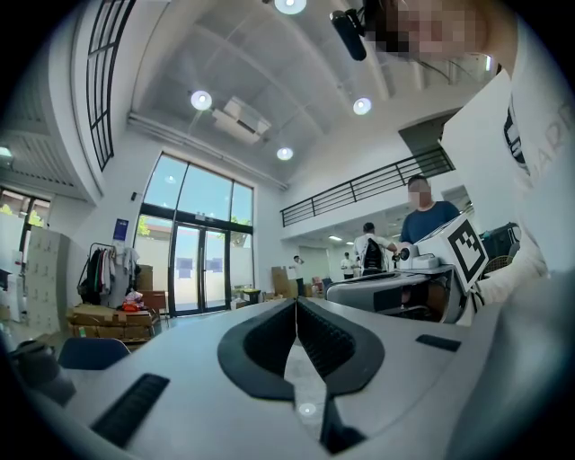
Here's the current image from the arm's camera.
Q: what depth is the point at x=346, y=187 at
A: The point at x=346, y=187 has a depth from the camera of 4.51 m.
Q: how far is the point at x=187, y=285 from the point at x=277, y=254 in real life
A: Between the point at x=277, y=254 and the point at x=187, y=285, the distance is 3.35 m.
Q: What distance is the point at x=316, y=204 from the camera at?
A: The point at x=316, y=204 appears at a camera distance of 5.19 m.
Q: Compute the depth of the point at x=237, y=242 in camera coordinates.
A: In this image, the depth of the point at x=237, y=242 is roughly 4.58 m.
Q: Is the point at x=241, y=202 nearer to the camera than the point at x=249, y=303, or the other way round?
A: Between the point at x=249, y=303 and the point at x=241, y=202, the one more in the foreground is the point at x=249, y=303.
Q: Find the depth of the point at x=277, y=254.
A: In this image, the depth of the point at x=277, y=254 is roughly 5.45 m.
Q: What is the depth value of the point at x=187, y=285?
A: The point at x=187, y=285 appears at a camera distance of 3.06 m.
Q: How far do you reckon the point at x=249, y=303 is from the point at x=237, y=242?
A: The real-world distance between the point at x=249, y=303 and the point at x=237, y=242 is approximately 2.10 m.
